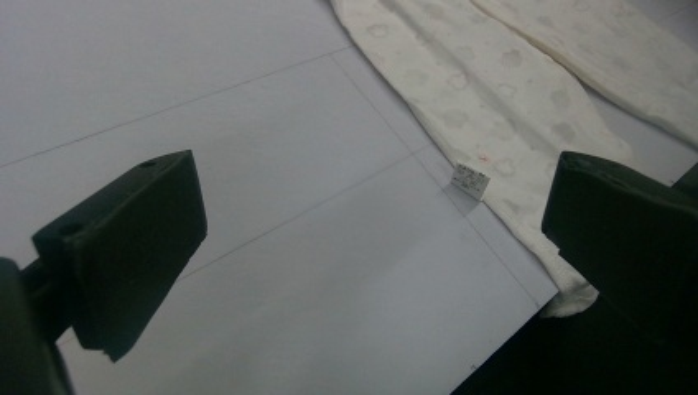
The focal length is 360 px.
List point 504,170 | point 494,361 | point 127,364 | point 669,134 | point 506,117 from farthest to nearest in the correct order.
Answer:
1. point 669,134
2. point 506,117
3. point 504,170
4. point 494,361
5. point 127,364

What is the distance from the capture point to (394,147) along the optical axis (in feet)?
0.706

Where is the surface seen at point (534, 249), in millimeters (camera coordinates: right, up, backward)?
(102, -28, -196)

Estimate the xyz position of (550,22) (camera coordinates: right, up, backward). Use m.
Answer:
(0.170, 0.148, -0.299)

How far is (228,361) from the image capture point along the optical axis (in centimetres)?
14.8

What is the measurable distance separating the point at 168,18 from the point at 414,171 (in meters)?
0.188

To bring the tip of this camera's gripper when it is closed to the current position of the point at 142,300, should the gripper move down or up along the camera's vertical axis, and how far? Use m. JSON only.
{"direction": "down", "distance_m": 0.024}

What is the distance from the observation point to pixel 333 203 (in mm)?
191

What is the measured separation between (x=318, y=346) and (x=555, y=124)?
0.681 ft

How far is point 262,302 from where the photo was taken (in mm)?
161

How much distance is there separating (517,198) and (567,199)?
5.40 inches

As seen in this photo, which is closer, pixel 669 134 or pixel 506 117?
pixel 506 117

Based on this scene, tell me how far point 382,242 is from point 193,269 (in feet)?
0.301

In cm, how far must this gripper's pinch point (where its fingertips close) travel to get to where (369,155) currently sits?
10.4

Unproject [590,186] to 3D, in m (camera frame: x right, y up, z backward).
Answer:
(0.051, 0.002, -0.074)

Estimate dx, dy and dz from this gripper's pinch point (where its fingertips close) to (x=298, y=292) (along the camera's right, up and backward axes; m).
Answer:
(-0.028, -0.049, -0.059)

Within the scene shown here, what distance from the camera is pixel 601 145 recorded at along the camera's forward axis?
0.774 feet

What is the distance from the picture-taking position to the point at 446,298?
0.177 metres

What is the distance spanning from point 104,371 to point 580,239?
170mm

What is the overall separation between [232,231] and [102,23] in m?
0.164

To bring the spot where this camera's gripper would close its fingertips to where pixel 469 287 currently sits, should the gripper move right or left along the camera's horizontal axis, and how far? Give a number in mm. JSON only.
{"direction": "right", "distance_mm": 57}

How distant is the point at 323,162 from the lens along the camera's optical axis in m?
0.202

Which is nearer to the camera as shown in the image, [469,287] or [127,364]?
[127,364]

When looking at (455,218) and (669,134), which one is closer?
(455,218)

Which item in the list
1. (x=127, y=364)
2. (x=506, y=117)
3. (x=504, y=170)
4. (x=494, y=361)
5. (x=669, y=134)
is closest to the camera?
(x=127, y=364)

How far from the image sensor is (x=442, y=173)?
0.212 m

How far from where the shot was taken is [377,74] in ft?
0.790
